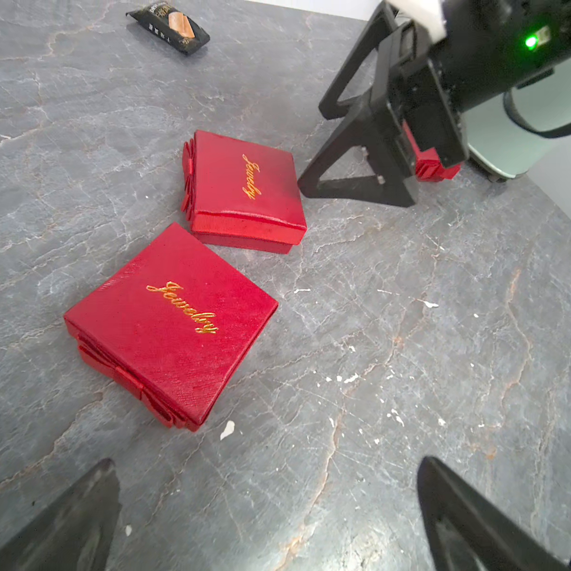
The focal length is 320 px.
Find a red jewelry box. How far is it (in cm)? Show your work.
Position in the image: (167, 328)
Edges: (121, 384), (220, 258)
Apparent span = √((220 − 121)² + (384 − 258)²) = 160 px
True span ≈ 8.7 cm
Depth = focal length × true span ÷ apparent span = 320 × 8.7 ÷ 160 = 17.4 cm
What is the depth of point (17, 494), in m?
0.147
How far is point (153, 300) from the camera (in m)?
0.176
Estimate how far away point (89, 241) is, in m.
0.219
